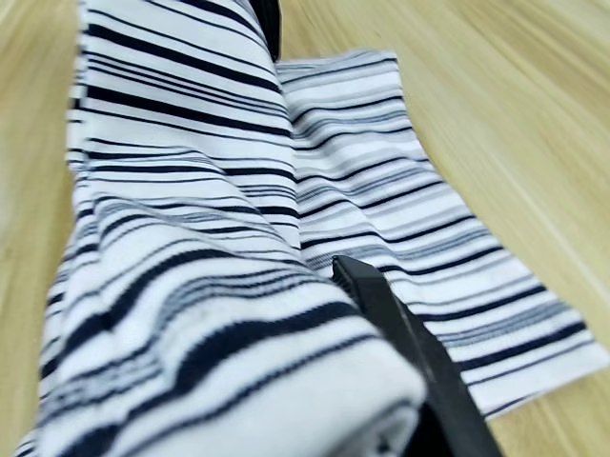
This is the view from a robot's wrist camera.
depth to the spot at pixel column 542, row 314: 0.114 metres
the spot at pixel column 342, row 174 depth value: 0.154 metres
viewer distance to the spot at pixel column 297, row 219: 0.136 metres
